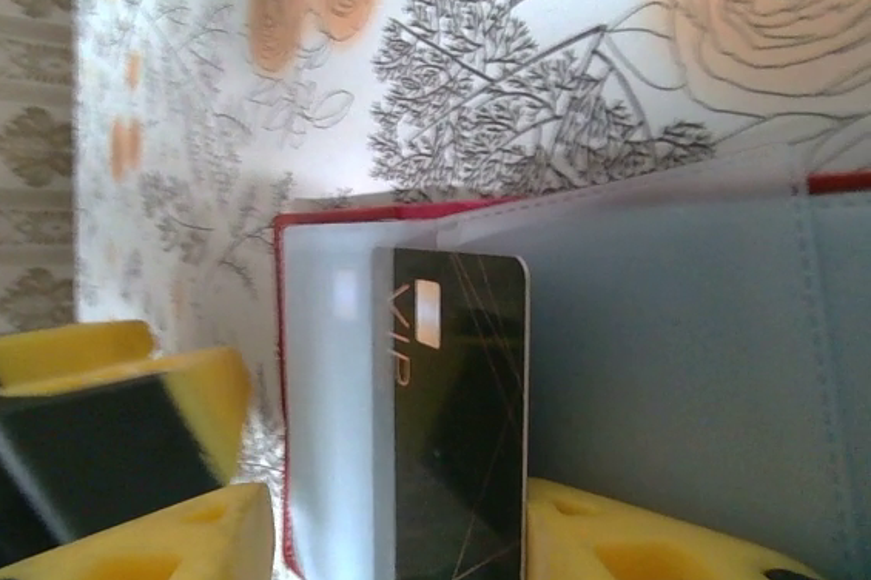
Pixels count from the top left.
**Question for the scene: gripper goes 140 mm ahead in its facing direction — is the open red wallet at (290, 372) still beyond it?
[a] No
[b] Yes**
a

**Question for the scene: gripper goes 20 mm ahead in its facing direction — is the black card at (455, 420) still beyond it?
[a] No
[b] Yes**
a

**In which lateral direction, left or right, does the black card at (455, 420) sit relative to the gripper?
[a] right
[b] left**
a

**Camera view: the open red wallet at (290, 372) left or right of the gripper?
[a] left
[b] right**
a

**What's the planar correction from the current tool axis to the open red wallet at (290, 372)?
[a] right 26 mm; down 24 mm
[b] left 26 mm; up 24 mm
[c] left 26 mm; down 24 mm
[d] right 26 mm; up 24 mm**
c

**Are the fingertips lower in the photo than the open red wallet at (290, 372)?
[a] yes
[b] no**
a

